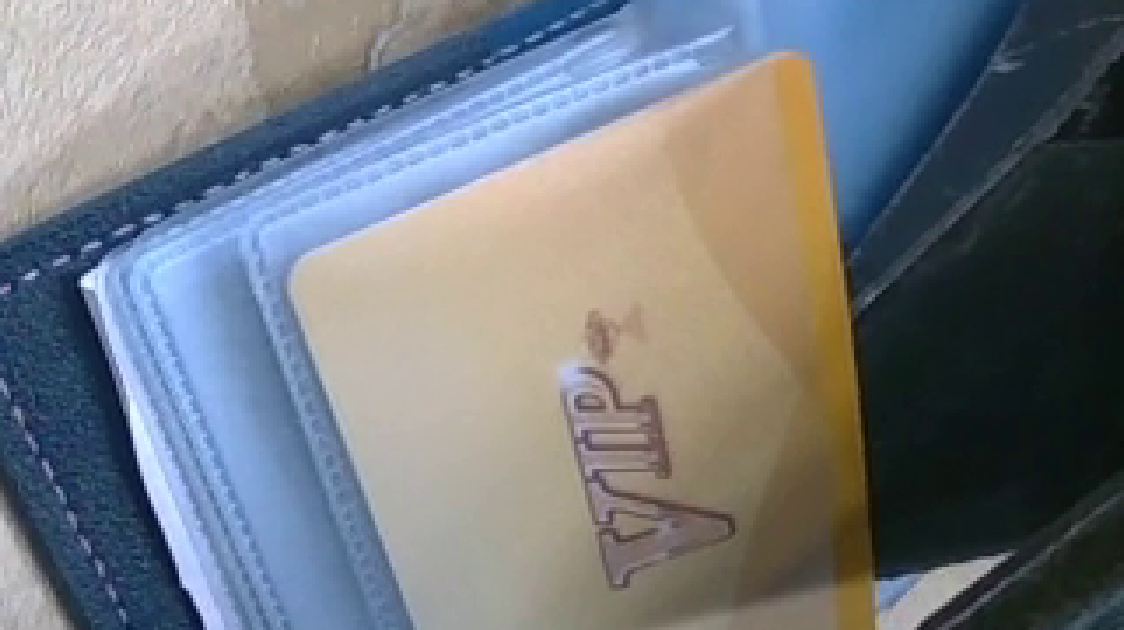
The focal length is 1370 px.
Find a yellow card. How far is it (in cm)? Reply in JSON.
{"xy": [590, 369], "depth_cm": 13.2}
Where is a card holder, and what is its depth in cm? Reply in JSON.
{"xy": [12, 330], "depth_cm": 11.9}
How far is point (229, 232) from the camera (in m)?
0.119
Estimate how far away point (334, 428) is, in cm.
12.8
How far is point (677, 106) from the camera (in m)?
0.125
